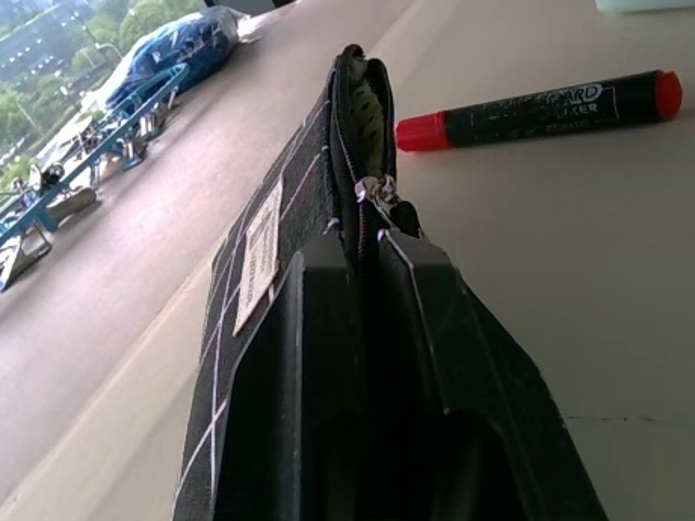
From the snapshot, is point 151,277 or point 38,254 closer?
point 151,277

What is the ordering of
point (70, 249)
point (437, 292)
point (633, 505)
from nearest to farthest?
point (437, 292) < point (633, 505) < point (70, 249)

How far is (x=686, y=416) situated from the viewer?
0.13 metres

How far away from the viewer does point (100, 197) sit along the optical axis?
48.3 centimetres

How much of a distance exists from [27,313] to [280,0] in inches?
28.01

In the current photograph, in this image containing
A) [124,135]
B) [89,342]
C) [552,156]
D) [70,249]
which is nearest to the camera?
[552,156]

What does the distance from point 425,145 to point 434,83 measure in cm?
7.4

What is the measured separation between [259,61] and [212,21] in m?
0.09

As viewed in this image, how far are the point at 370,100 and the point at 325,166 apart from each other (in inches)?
1.48

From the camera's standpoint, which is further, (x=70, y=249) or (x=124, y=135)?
(x=124, y=135)

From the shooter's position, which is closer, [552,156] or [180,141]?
[552,156]

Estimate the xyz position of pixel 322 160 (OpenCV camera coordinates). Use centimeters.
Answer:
(-0.5, -2.2, 12.8)

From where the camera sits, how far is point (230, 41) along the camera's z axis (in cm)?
64.7

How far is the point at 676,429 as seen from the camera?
0.13m

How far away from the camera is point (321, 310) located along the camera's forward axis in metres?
0.07

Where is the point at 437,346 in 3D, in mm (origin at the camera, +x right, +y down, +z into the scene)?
(10, 9, 67)

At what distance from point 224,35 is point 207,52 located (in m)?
0.03

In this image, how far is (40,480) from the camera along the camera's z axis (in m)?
0.23

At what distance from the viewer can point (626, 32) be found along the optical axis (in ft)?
0.88

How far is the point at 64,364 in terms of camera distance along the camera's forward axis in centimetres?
29.1

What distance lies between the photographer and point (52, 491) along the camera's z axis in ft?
0.72

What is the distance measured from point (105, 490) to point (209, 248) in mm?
137

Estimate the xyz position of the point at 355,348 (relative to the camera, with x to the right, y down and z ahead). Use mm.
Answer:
(1, 9, 66)
